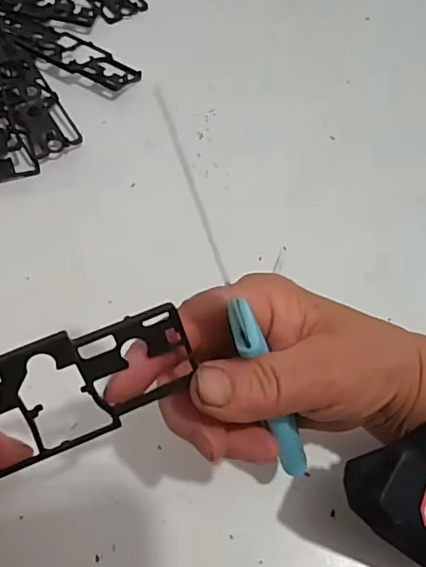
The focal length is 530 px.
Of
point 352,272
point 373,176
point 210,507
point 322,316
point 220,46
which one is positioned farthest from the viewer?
point 220,46

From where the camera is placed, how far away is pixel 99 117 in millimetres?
388

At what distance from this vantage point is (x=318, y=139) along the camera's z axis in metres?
0.388

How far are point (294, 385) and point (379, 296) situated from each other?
6.23 inches

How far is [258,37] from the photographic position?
43.7 centimetres

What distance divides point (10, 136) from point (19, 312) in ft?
0.412

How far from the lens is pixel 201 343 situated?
0.197 m

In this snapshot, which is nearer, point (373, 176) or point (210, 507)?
point (210, 507)

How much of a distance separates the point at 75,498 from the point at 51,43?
0.323m

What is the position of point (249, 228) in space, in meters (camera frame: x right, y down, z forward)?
(0.024, -0.036, 0.349)

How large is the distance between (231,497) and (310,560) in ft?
0.156

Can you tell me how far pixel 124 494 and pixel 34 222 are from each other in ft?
0.588

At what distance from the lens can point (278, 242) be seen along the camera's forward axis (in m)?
0.344

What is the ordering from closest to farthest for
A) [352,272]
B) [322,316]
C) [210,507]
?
[322,316]
[210,507]
[352,272]

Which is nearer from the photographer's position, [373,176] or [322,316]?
[322,316]

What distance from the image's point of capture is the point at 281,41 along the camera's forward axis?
434 mm

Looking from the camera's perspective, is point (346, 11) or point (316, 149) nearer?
point (316, 149)

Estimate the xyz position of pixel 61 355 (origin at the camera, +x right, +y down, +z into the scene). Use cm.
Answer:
(-4.9, 2.3, 17.5)

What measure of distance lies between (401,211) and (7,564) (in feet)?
1.020

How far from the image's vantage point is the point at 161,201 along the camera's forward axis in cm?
35.7

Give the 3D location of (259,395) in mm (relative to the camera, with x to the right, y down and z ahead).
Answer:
(17, 39, 188)

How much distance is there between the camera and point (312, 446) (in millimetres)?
287

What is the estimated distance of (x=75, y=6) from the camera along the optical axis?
0.434 metres
